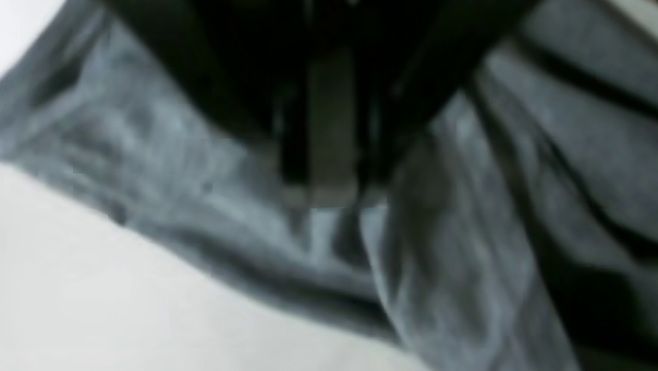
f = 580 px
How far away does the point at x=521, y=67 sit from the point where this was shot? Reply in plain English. It's 242 millimeters away.
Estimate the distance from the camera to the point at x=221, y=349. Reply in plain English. Around 323 millimeters.
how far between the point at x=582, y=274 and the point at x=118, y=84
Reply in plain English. Roughly 220 millimeters in a straight line.
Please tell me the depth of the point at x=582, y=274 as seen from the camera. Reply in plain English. Maybe 256 millimeters.
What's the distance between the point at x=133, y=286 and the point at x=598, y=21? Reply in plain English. About 257 millimeters.
